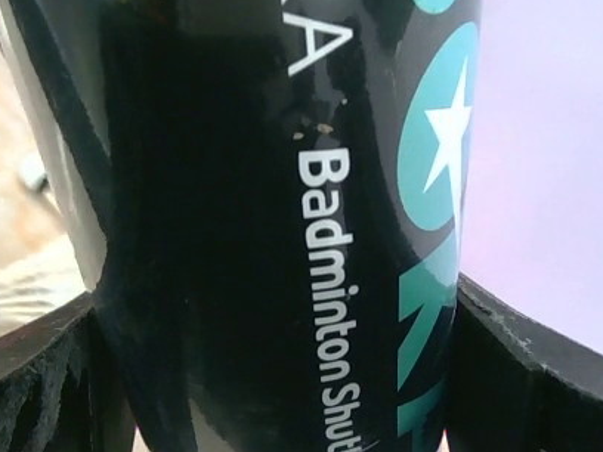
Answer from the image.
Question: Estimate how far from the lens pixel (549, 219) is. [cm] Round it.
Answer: 62 centimetres

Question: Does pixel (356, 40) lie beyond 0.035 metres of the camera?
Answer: yes

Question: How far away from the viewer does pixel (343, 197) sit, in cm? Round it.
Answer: 8 centimetres

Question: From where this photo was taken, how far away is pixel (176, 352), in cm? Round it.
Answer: 9 centimetres

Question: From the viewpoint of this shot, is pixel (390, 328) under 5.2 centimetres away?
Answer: no

